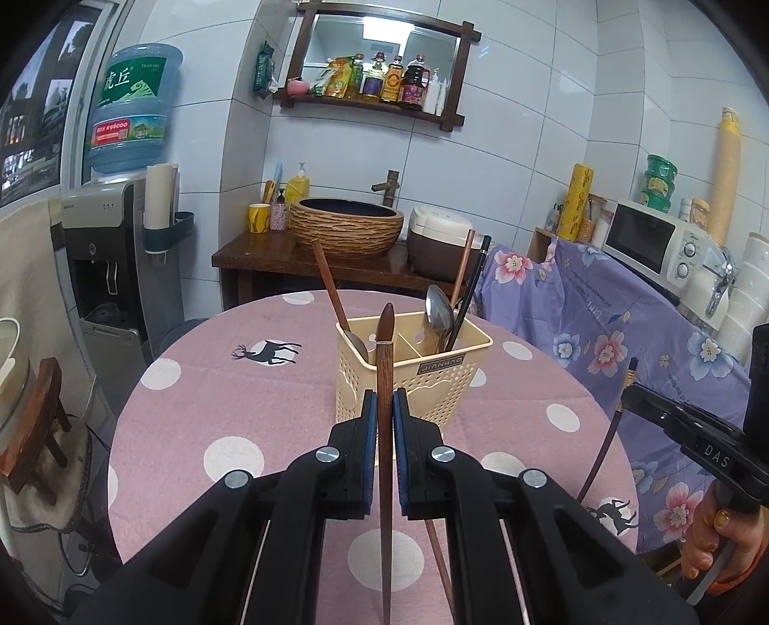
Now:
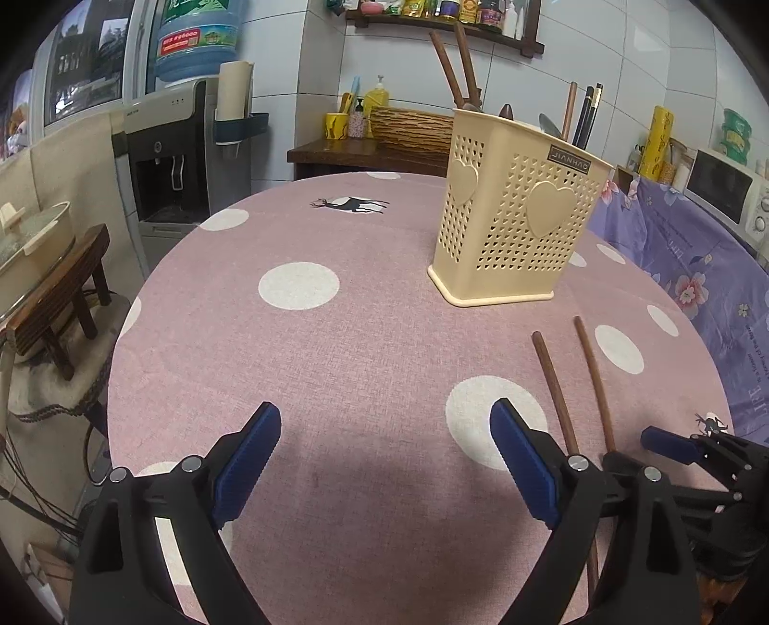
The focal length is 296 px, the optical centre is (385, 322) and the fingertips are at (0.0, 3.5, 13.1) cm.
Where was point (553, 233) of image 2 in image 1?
[433, 408]
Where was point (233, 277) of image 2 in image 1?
[181, 450]
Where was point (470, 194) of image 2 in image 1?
[353, 407]
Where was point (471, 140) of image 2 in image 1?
[349, 364]
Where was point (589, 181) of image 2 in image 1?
[466, 365]
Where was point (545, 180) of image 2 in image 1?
[417, 387]
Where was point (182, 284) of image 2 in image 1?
[143, 454]
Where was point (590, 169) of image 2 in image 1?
[465, 358]
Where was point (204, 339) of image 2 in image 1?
[176, 512]
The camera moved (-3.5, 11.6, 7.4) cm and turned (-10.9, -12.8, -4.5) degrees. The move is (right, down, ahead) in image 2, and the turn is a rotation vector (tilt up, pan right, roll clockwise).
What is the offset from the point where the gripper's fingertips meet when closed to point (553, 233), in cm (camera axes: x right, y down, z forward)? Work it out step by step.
Same point in image 1: (433, 408)
Lens distortion: too large to triangulate
Depth ≈ 21.5 cm
Right of the camera ≈ 14.4 cm
Down from the camera ≈ -7.7 cm
Offset = (right, down, depth) - fingertips = (14.4, -7.7, 21.5) - (0.0, 3.5, 13.1) = (14.4, -11.2, 8.4) cm
Is that point where the fingertips would close? no
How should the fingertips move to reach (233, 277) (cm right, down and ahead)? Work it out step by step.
Same point in image 1: (181, 450)
Lens distortion: too large to triangulate
Depth ≈ 24.1 cm
Right of the camera ≈ -13.8 cm
Down from the camera ≈ -4.1 cm
Offset = (right, down, depth) - fingertips = (-13.8, -4.1, 24.1) - (0.0, 3.5, 13.1) = (-13.8, -7.6, 11.0) cm
Is that point where the fingertips would close? no
